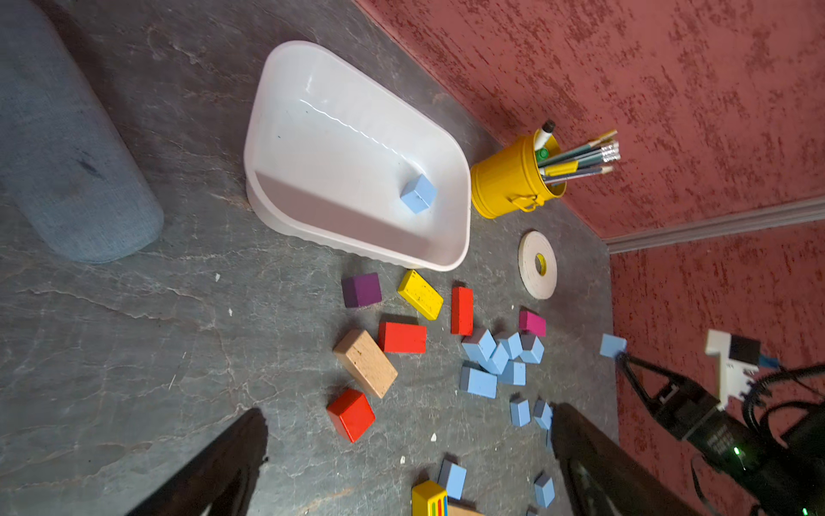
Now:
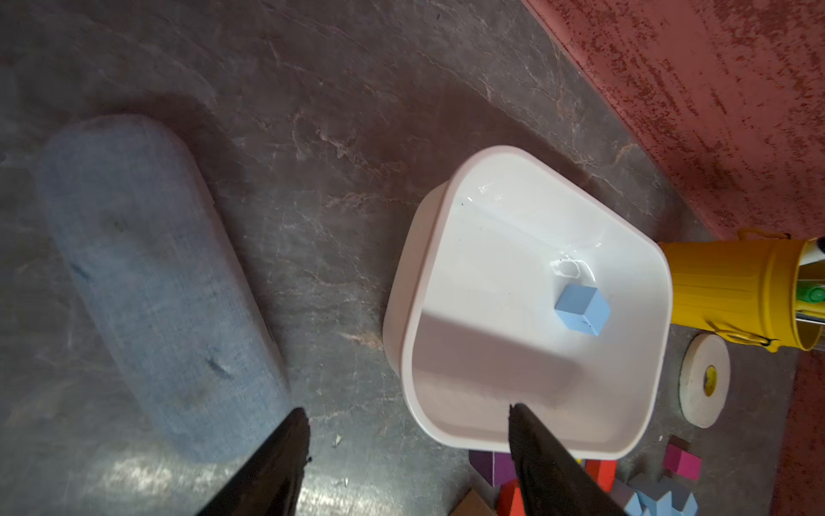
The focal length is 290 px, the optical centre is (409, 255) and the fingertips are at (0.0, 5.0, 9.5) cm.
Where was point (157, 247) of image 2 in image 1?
[25, 71]
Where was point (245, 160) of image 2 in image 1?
[104, 52]
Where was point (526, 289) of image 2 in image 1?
[374, 181]
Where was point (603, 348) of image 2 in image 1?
[440, 221]
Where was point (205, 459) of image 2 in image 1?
[84, 250]
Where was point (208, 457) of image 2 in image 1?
[87, 248]
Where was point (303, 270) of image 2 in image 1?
[168, 140]
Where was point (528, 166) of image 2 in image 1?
[333, 60]
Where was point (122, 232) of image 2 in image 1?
out of view
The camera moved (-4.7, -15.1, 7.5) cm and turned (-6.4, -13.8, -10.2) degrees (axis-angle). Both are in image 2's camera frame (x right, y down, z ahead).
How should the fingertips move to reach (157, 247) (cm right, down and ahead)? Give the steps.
Match in image 1: (25, 71)
Lens distortion: small
Corrected for the turn = (25, 71) rotated by (6.4, 13.8, 10.2) degrees = (184, 20)
Shift in y = 20 - 247 = -227 px
Pixels from centre = 20 - 255 = -235 px
Depth = (focal length * move down - pixels from centre * move ahead) / shift = (290 * (-15.1) - (-235) * 7.5) / (-227) = (-4379 - (-1762.5)) / (-227) = -2616.5 / (-227) = 11.5 cm
Right of the camera = (x - centre x) * depth / focal length = (157 - 409) * 11.5 / 290 = -10.0 cm
Down from the camera = (y - centre y) * depth / focal length = (247 - 255) * 11.5 / 290 = -0.3 cm
From the fingertips = (right, down, depth) - fingertips = (-10.0, -0.3, 11.5) - (0.0, 5.0, 9.5) = (-10.0, -5.3, 2.0) cm
Would closing now pinch that exact spot? no
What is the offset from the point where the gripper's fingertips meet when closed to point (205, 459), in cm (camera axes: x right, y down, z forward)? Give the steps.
Match in image 1: (84, 250)
Lens distortion: small
Corrected for the turn = (84, 250) rotated by (6.4, 13.8, 10.2) degrees = (213, 180)
Shift in y = 180 - 459 = -279 px
Pixels from centre = 180 - 255 = -75 px
Depth = (focal length * move down - pixels from centre * move ahead) / shift = (290 * (-15.1) - (-75) * 7.5) / (-279) = (-4379 - (-562.5)) / (-279) = -3816.5 / (-279) = 13.7 cm
Right of the camera ≈ -9.7 cm
Down from the camera ≈ 9.0 cm
From the fingertips = (right, down, depth) - fingertips = (-9.7, 9.0, 13.7) - (0.0, 5.0, 9.5) = (-9.7, 4.0, 4.2) cm
Would closing now pinch that exact spot? no
